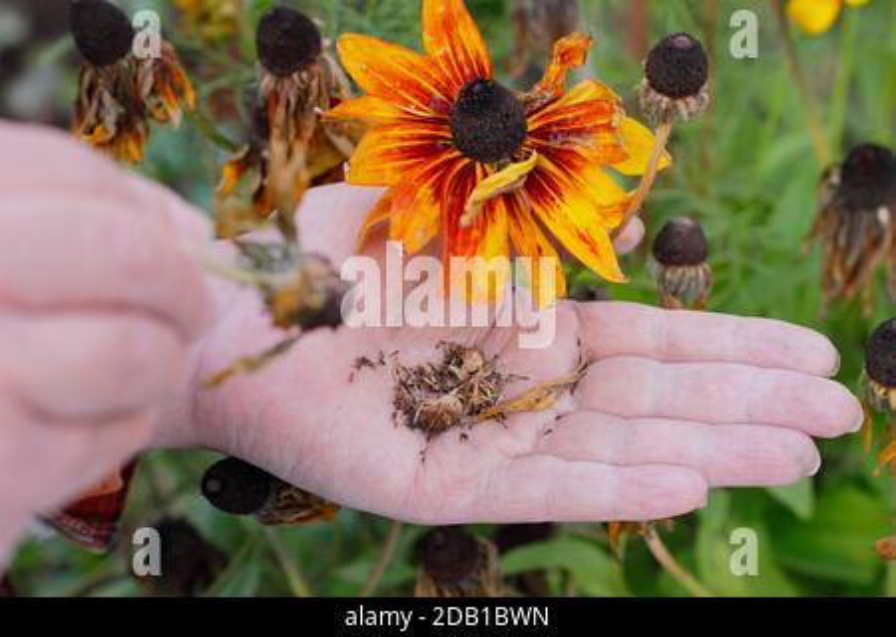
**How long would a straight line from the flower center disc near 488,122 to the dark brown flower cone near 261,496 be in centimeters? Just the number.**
12.0

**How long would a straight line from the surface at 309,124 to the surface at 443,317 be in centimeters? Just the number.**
6.6

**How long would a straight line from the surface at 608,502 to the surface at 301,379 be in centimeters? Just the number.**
8.8

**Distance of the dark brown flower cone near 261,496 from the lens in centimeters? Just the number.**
58.4

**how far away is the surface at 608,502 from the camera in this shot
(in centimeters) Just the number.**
54.8

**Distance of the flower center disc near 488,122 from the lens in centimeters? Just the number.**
55.7

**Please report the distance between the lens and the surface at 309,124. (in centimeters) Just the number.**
59.6

